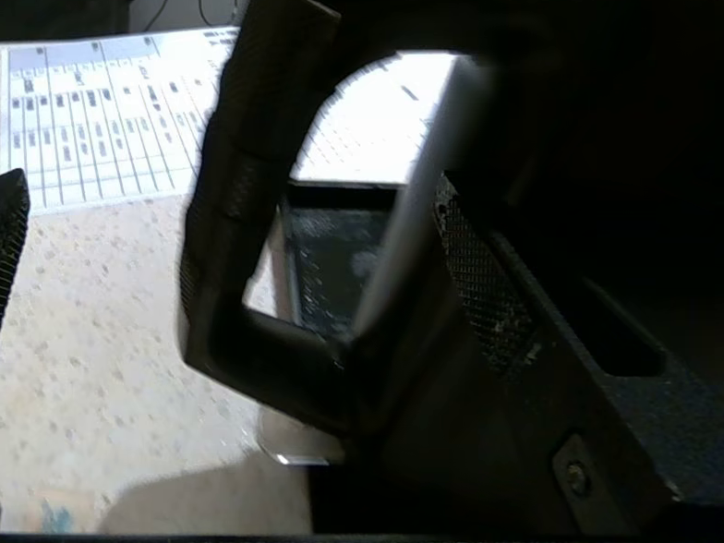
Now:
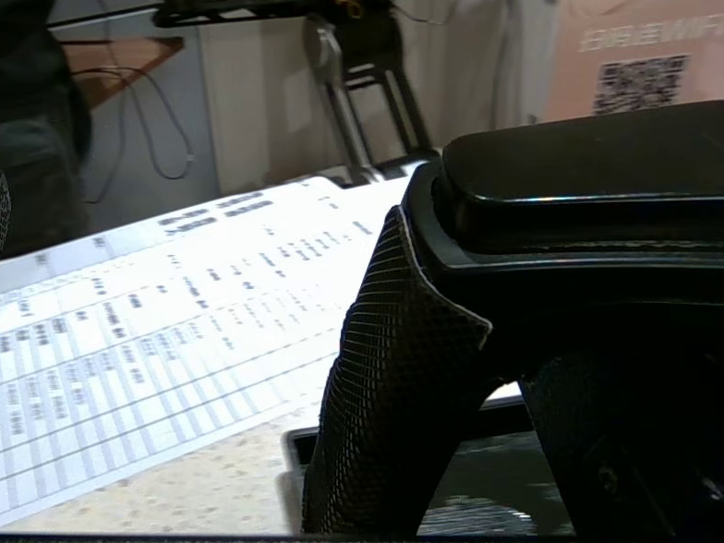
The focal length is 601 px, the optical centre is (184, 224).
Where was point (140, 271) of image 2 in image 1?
[181, 67]
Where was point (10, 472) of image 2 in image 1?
[60, 183]
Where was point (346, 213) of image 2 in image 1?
hidden
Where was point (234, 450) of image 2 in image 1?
hidden
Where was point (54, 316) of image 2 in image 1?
[103, 88]
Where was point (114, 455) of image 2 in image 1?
[144, 185]
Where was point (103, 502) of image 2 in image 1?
[132, 211]
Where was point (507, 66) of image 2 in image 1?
out of view
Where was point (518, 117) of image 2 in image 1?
hidden
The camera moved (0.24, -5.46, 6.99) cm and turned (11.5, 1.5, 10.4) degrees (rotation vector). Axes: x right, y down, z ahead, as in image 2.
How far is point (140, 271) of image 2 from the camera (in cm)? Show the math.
Same point in image 1: (181, 67)
Lens distortion: small
Without the rotation = (181, 67) rotated by (-11.5, -1.5, -10.4) degrees = (149, 195)
Disparity in y = 195 − 271 = -76 px
Pixels from centre = 195 − 224 = -29 px
Depth = (focal length × move down − pixels from centre × move ahead) ÷ disparity = (601 × (-5.46) − (-29) × 6.99) ÷ (-76) = (-3281.46 − (-202.71)) ÷ (-76) = -3078.75 ÷ (-76) = 40.5 cm
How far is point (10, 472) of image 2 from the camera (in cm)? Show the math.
Same point in image 1: (60, 183)
Lens distortion: small
Without the rotation = (60, 183) rotated by (-11.5, -1.5, -10.4) degrees = (48, 329)
Disparity in y = 329 − 472 = -143 px
Pixels from centre = 329 − 224 = 105 px
Depth = (focal length × move down − pixels from centre × move ahead) ÷ disparity = (601 × (-5.46) − 105 × 6.99) ÷ (-143) = (-3281.46 − 733.95) ÷ (-143) = -4015.41 ÷ (-143) = 28.1 cm
